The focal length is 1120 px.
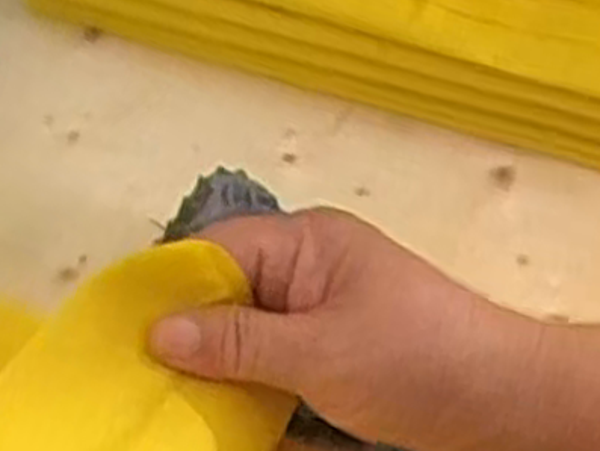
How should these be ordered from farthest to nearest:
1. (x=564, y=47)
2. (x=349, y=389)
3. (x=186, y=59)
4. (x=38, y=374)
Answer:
(x=186, y=59) > (x=564, y=47) > (x=349, y=389) > (x=38, y=374)

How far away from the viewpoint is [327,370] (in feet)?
1.03

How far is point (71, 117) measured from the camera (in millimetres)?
590

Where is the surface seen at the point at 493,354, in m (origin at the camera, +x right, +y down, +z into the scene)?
(0.055, 0.036, 0.317)

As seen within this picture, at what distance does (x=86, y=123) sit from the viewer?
1.927 ft

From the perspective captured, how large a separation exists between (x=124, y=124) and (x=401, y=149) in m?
0.15

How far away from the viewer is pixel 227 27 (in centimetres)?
62.5

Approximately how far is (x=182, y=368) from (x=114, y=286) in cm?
3.4

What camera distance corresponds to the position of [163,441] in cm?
31.4

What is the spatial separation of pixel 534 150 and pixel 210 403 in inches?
12.44

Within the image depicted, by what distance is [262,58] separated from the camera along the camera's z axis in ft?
2.05

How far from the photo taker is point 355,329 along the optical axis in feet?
1.03

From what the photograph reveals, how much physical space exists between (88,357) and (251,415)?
0.182 ft

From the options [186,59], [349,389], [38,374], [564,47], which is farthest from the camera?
[186,59]

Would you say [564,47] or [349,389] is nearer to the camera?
[349,389]

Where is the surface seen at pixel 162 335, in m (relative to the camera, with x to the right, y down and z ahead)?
(-0.040, 0.032, 0.323)

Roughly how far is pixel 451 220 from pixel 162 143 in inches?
5.95

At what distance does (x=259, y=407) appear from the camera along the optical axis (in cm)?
33.1

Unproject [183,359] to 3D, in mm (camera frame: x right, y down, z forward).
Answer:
(-34, 39, 324)

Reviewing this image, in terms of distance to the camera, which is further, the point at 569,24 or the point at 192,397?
the point at 569,24

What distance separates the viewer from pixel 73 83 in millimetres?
610

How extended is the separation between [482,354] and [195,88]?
1.131 feet

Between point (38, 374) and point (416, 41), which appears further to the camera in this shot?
point (416, 41)
